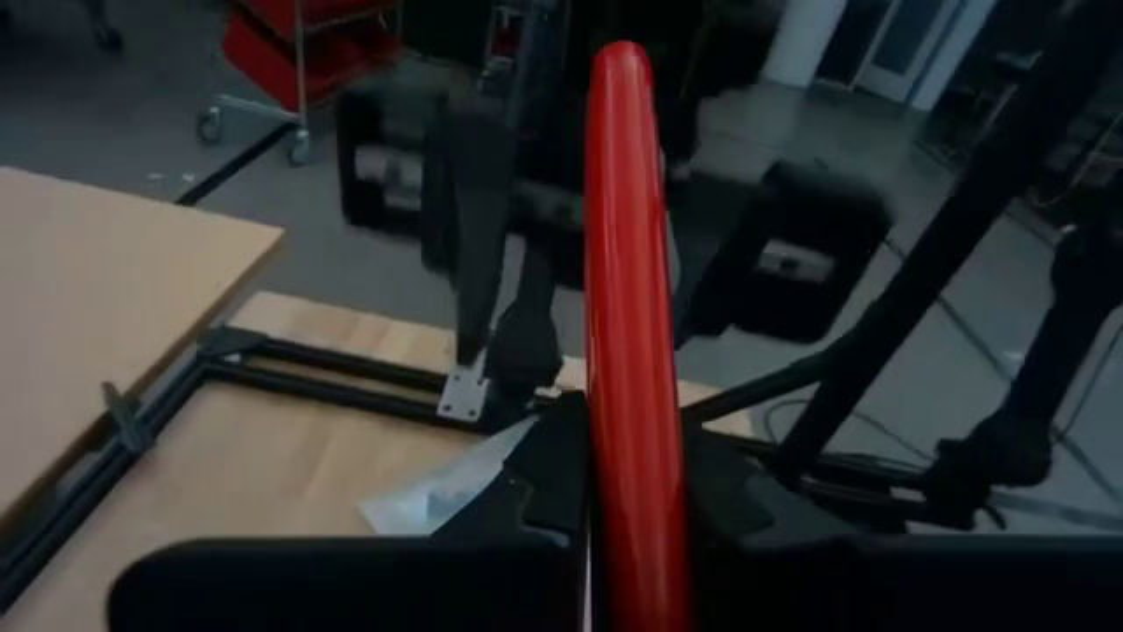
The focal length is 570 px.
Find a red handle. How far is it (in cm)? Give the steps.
Location: (634, 397)
Endpoints: (588, 341), (670, 335)
Apparent span = √((670 - 588)² + (341 - 335)²) = 82 px
Actual span ≈ 1.3 cm
Depth = focal length · actual span / apparent span = 570 · 1.3 / 82 = 9.0 cm
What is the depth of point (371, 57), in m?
3.081
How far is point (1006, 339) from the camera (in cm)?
290.9
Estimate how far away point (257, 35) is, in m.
2.518
